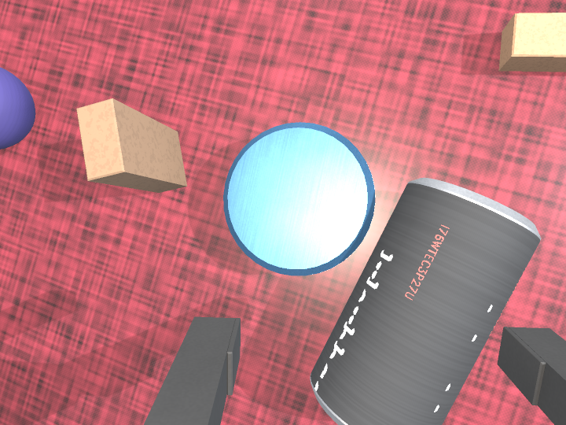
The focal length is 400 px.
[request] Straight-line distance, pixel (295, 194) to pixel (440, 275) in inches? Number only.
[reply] 3.3
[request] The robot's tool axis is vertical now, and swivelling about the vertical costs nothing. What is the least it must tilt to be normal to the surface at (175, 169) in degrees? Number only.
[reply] 90
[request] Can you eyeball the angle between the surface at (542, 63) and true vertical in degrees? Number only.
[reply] 0
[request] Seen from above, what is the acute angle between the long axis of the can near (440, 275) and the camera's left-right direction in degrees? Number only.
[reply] 63
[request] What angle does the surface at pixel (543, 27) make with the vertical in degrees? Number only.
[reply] 90
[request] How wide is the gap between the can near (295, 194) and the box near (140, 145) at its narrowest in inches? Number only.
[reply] 1.5
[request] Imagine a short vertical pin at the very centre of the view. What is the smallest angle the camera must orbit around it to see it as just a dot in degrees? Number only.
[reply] 12
